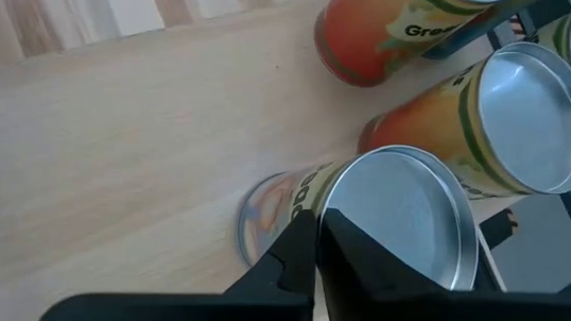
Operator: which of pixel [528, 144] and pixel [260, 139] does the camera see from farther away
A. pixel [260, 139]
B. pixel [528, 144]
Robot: A
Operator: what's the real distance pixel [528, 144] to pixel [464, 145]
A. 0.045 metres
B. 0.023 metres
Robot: B
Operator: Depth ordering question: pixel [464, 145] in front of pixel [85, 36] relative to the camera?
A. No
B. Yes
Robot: B
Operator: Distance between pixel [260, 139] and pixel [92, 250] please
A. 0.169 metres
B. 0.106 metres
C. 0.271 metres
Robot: B
